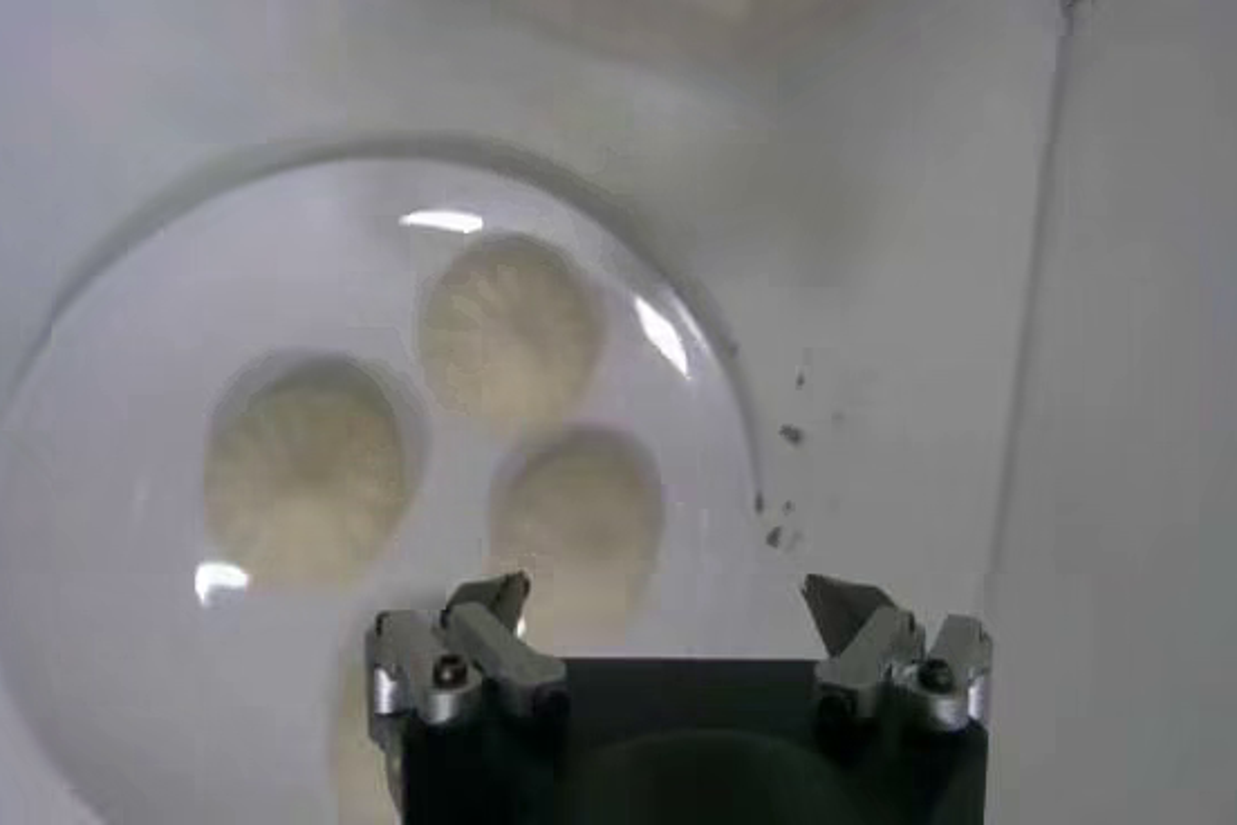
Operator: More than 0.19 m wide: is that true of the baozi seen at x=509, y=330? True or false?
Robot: False.
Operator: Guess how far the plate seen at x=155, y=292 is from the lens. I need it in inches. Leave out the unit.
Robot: 11.2
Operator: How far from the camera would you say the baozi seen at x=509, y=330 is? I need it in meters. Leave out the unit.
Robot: 0.335
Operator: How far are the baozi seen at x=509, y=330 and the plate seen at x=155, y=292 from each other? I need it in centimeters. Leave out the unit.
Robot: 14.0
